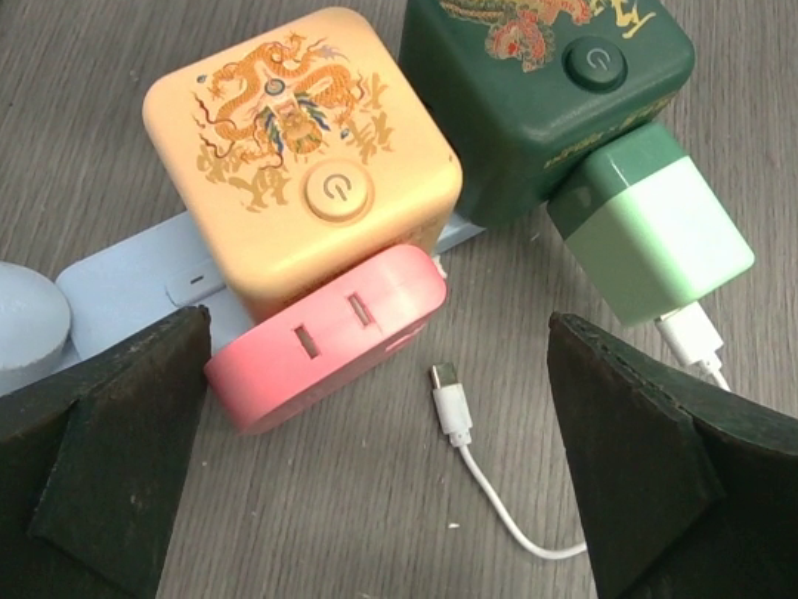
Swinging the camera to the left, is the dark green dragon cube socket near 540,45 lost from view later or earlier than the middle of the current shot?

earlier

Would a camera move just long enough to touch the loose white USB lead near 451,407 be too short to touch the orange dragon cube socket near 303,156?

no

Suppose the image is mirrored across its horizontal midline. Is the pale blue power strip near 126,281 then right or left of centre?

left

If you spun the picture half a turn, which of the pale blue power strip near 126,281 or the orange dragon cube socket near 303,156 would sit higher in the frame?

the pale blue power strip

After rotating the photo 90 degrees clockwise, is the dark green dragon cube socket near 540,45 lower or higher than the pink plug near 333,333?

lower

